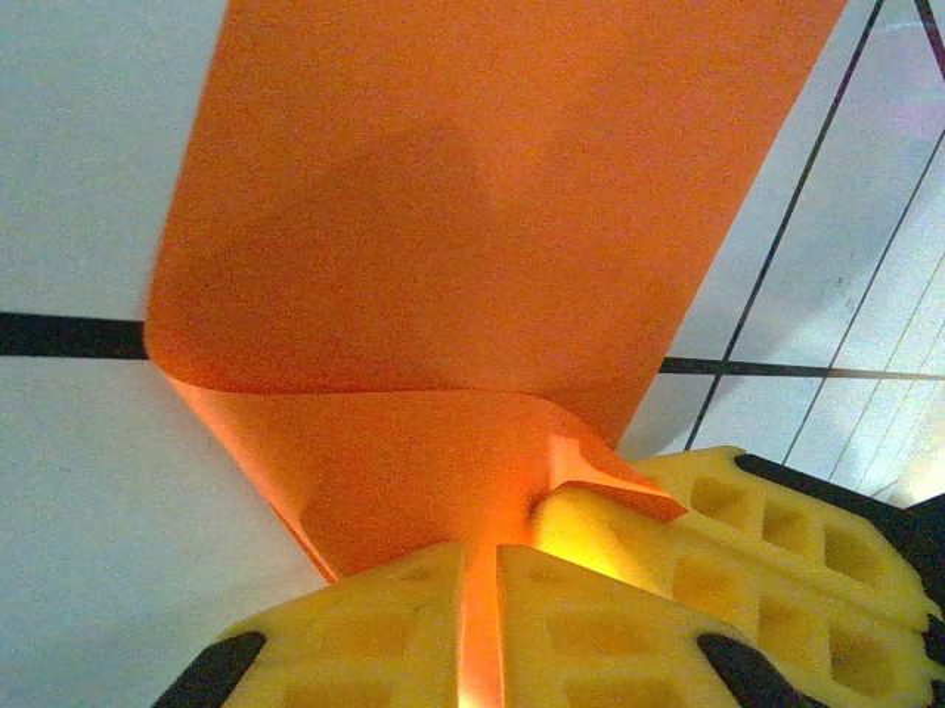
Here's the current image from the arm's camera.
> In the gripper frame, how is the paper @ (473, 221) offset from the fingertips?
1 millimetre to the left, 54 millimetres up, 8 millimetres forward
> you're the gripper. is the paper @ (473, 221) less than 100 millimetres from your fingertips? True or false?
True
